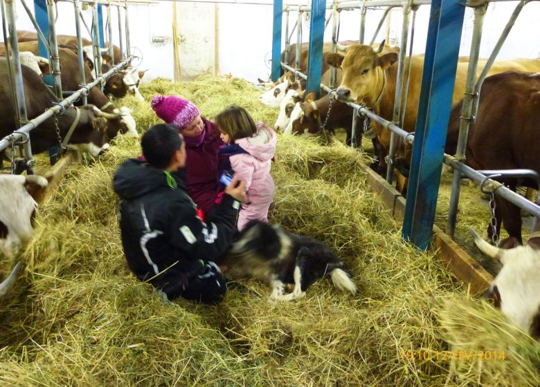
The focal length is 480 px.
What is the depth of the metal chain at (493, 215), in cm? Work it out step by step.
Edges: (491, 193), (495, 245)
Physical size ~ 32.0 cm
Apparent size = sqrt((495 - 491)**2 + (245 - 193)**2) = 52 px
Distance from the camera = focal length * physical size / apparent size = 480 * 32.0 / 52 = 295.4 cm
